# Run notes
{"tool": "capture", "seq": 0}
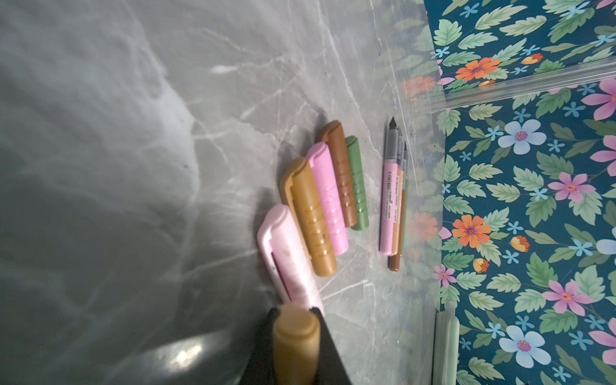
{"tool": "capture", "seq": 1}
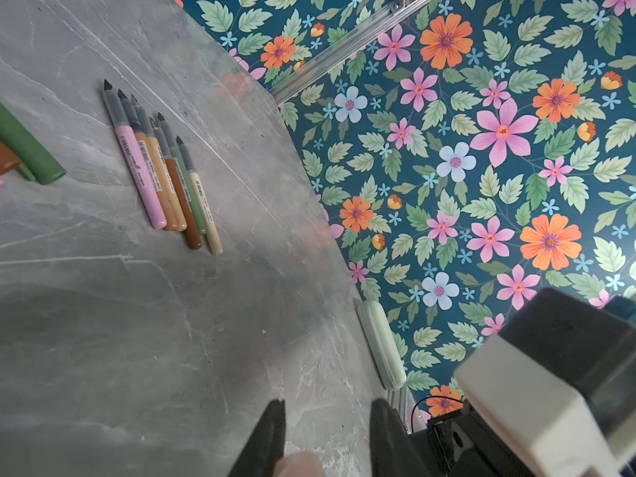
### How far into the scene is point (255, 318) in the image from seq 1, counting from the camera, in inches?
12.1 in.

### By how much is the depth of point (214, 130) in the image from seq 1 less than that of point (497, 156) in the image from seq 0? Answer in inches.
9.5 in.

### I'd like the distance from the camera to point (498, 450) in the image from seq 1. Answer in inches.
5.4 in.

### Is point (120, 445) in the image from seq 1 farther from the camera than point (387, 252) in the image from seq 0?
No.

